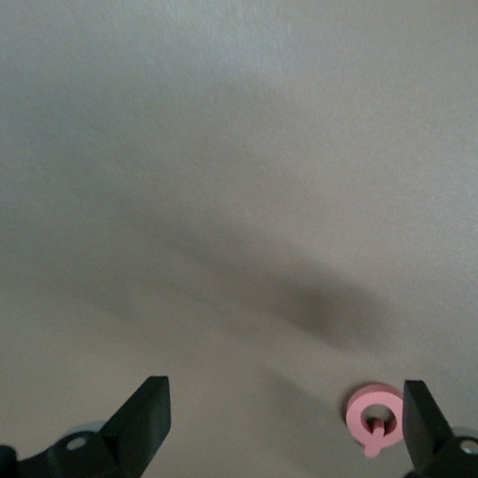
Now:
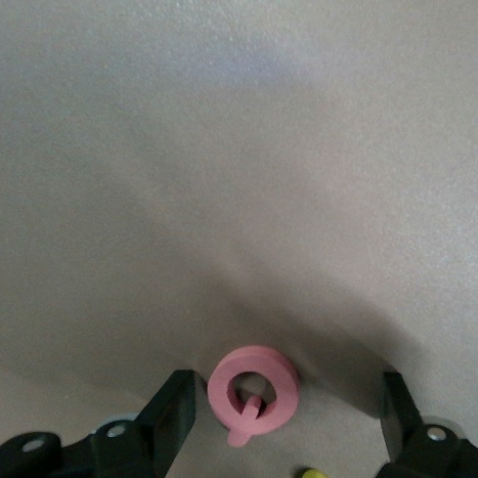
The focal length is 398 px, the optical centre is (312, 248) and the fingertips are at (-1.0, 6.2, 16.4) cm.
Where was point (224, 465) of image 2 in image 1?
[364, 471]
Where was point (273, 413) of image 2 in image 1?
[395, 430]
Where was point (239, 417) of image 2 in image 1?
[370, 436]
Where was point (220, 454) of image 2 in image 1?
[360, 464]
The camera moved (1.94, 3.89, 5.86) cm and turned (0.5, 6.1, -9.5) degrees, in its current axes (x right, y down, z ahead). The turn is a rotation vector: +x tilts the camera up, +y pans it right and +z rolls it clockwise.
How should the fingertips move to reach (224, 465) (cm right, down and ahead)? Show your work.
Same point in image 1: (364, 471)
Lens distortion: small
Without the rotation = (364, 471) rotated by (-0.5, -6.1, 9.5) degrees = (284, 477)
Shift in x = 284 - 224 = 60 px
Pixels from centre = 284 - 312 = -28 px
Depth = (focal length × move right - pixels from centre × move ahead) / shift = (398 × 1.94 - (-28) × 5.86) / 60 = (772.12 - (-164.08)) / 60 = 936.2 / 60 = 15.6 cm
Right of the camera = (x - centre x) × depth / focal length = (224 - 312) × 15.6 / 398 = -3.4 cm
Down from the camera = (y - centre y) × depth / focal length = (465 - 248) × 15.6 / 398 = 8.5 cm
Offset = (right, down, depth) - fingertips = (-3.4, 8.5, 15.6) - (-1.0, 6.2, 16.4) = (-2.4, 2.3, -0.8) cm
If I closed now, would that point be between the fingertips? no
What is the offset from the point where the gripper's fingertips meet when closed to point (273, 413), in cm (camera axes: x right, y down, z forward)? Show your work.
Same point in image 1: (395, 430)
Lens distortion: small
Without the rotation = (395, 430) rotated by (-0.5, -6.1, 9.5) degrees = (321, 440)
Shift in x = 321 - 273 = 48 px
Pixels from centre = 321 - 312 = 9 px
Depth = (focal length × move right - pixels from centre × move ahead) / shift = (398 × 1.94 - 9 × 5.86) / 48 = (772.12 - 52.74) / 48 = 719.38 / 48 = 15.0 cm
Right of the camera = (x - centre x) × depth / focal length = (273 - 312) × 15.0 / 398 = -1.5 cm
Down from the camera = (y - centre y) × depth / focal length = (413 - 248) × 15.0 / 398 = 6.2 cm
Offset = (right, down, depth) - fingertips = (-1.5, 6.2, 15.0) - (-1.0, 6.2, 16.4) = (-0.5, 0.0, -1.4) cm
If I closed now, would that point be between the fingertips? yes
